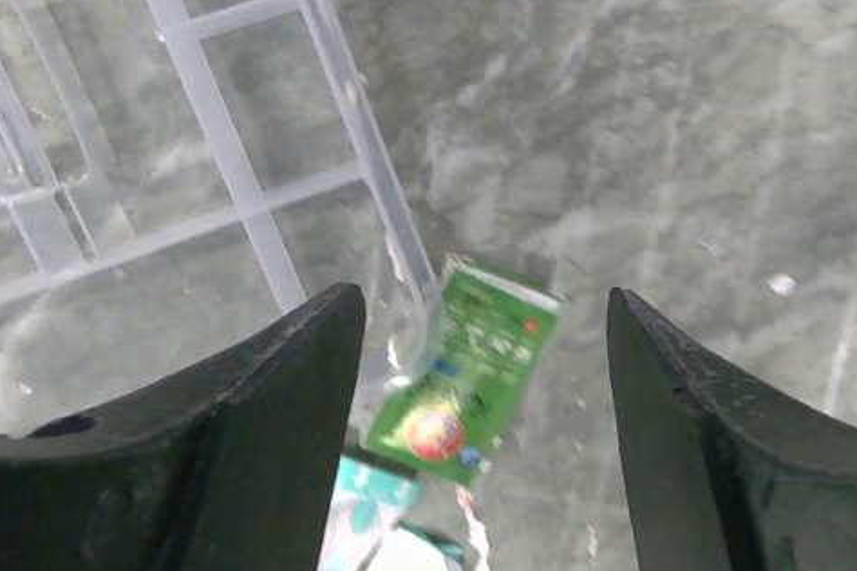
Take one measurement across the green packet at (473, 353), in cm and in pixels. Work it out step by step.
True size ≈ 5.8 cm
Opposite edges: (419, 468), (509, 279)
Apparent size = √((509 - 419)² + (468 - 279)²) = 209 px
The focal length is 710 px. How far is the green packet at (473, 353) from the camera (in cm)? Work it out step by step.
Distance from the camera = focal length · true size / apparent size = 710 · 5.8 / 209 = 19.7 cm
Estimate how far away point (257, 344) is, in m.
0.11
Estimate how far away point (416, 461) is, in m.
0.20
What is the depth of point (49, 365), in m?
0.19
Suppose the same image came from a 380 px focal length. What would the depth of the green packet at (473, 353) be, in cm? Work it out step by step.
Distance from the camera = focal length · true size / apparent size = 380 · 5.8 / 209 = 10.5 cm
